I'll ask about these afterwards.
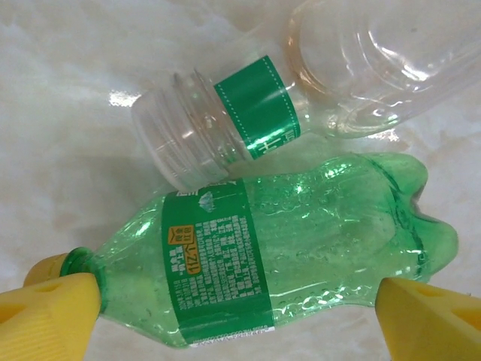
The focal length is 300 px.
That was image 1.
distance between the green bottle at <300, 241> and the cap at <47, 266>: 100mm
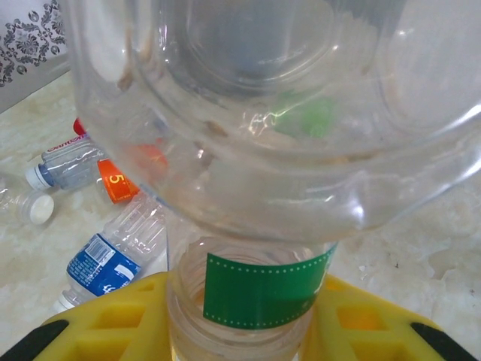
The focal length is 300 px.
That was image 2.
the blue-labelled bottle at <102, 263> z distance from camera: 297mm
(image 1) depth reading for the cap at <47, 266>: 117mm
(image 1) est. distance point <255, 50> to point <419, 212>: 93mm
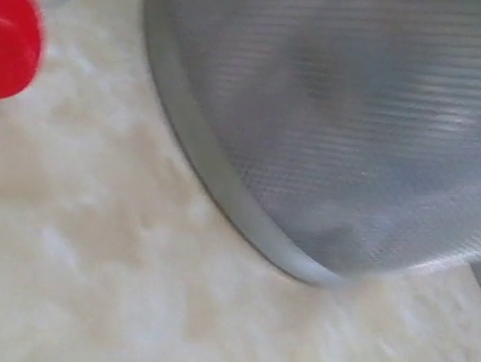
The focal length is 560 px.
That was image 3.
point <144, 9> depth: 265mm
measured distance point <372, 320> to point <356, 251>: 91mm
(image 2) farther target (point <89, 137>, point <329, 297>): point <89, 137>
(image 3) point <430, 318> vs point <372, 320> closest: point <372, 320>
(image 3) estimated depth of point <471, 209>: 230mm
